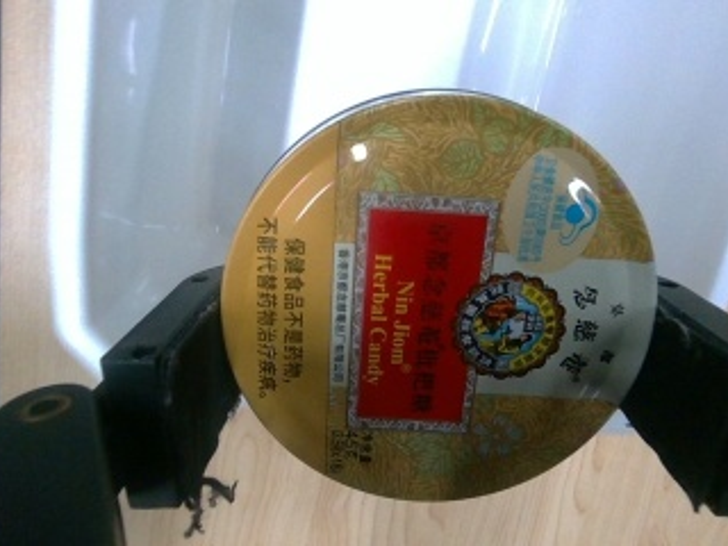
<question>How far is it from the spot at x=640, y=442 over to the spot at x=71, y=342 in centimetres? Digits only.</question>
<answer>34.2</answer>
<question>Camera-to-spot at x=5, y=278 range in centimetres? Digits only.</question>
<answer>23.6</answer>
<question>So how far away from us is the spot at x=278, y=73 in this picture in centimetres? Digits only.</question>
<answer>22.7</answer>
